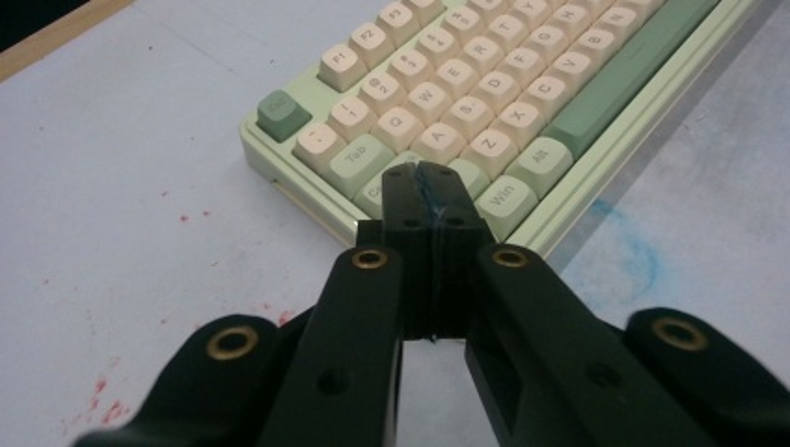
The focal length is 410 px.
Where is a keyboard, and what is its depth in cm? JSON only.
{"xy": [515, 90], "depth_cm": 17.4}
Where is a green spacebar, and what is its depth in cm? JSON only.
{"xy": [587, 114], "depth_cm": 16.1}
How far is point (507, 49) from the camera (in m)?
0.189
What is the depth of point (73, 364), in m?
0.172
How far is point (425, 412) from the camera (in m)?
0.142
